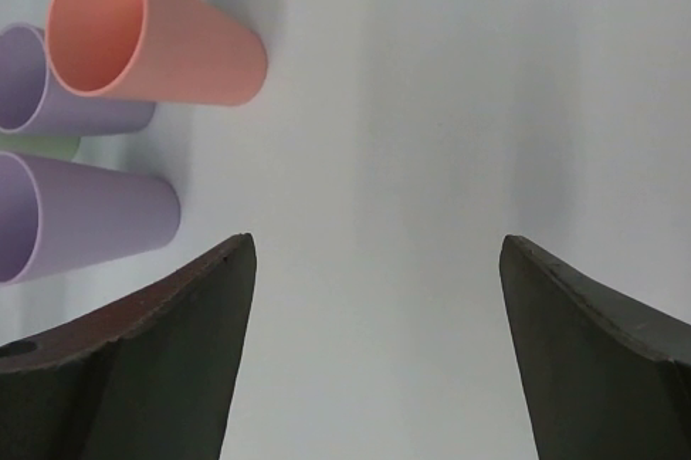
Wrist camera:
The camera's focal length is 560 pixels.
Q: When the lavender plastic tumbler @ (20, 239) is dragged toward the photo's centre, which side of it leads, left or right?
A: Right.
Q: Which way should the camera pan to bring the lavender plastic tumbler to the centre of the view, left or right?
A: Left.
